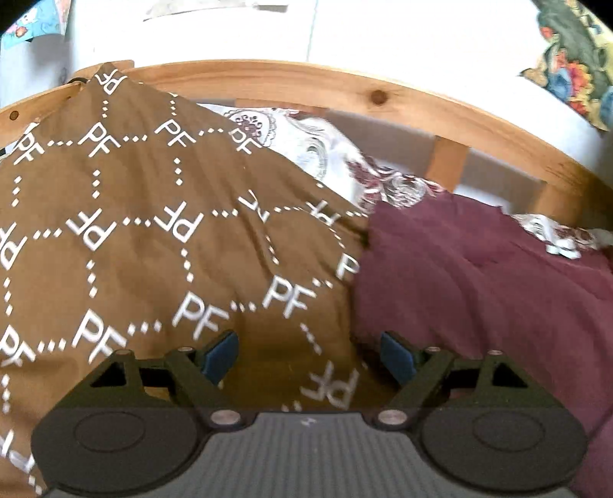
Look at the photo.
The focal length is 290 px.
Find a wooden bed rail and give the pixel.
(345, 88)
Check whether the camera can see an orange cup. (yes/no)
No.
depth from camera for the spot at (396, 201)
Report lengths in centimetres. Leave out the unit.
31.4
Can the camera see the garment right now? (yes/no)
Yes.
